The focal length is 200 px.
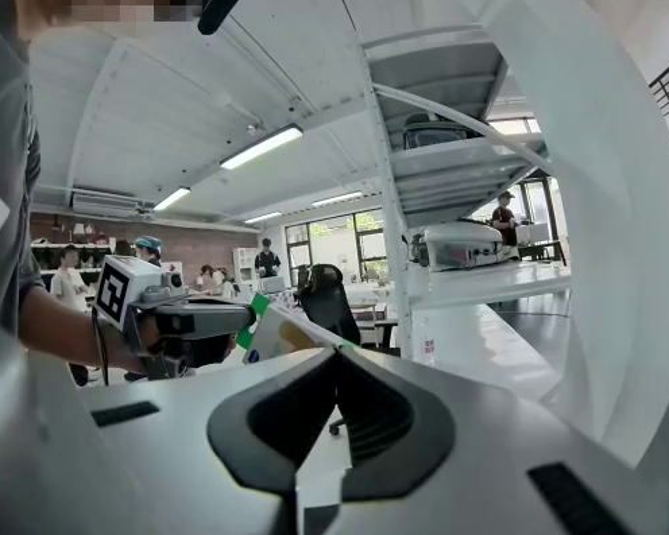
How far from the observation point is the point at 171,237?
402.4 cm

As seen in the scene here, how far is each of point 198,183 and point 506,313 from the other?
16.288 feet

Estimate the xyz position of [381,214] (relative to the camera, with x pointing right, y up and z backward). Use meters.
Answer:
(1.051, 1.184, -4.421)

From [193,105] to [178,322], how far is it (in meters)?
2.62

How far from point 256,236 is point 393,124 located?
5.11 m

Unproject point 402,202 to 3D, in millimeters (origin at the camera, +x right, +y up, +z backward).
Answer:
(397, 375, -1110)

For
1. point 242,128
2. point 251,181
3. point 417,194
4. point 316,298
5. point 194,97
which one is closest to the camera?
point 417,194

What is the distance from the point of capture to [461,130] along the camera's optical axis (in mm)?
545

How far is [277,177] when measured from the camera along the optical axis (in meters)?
3.58

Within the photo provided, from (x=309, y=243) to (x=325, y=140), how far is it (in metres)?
2.49

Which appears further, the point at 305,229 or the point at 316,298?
the point at 305,229

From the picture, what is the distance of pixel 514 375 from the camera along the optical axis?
1.976 feet

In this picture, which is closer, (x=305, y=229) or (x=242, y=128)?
(x=242, y=128)

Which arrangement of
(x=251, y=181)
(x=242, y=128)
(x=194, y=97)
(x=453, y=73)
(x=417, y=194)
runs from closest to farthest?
(x=453, y=73)
(x=417, y=194)
(x=194, y=97)
(x=242, y=128)
(x=251, y=181)

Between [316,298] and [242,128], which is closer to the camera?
[316,298]

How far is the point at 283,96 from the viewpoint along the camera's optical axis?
5.651 ft

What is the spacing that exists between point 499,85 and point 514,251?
2.655 ft

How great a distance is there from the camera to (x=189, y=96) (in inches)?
55.42

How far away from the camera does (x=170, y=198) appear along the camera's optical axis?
2909 mm

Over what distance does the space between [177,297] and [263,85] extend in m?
2.31

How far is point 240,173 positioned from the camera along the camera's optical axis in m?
3.20

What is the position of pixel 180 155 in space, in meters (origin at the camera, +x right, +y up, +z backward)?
(-2.315, 1.600, -2.357)

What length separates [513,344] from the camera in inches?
31.83
